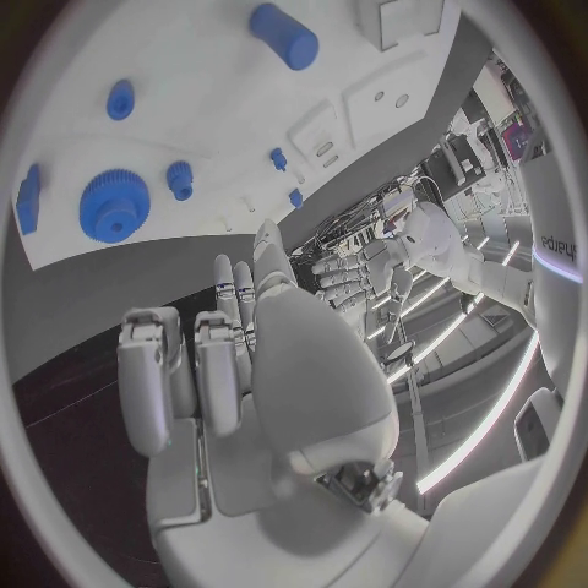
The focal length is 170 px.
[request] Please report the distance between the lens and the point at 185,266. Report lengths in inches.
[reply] about 11 in
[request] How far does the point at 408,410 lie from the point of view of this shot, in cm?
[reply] about 232 cm
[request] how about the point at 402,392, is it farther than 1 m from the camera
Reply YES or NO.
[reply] YES
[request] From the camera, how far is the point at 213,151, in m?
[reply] about 0.11 m
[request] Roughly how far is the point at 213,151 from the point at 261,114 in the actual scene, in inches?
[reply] about 2 in
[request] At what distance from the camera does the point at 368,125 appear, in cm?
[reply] about 16 cm
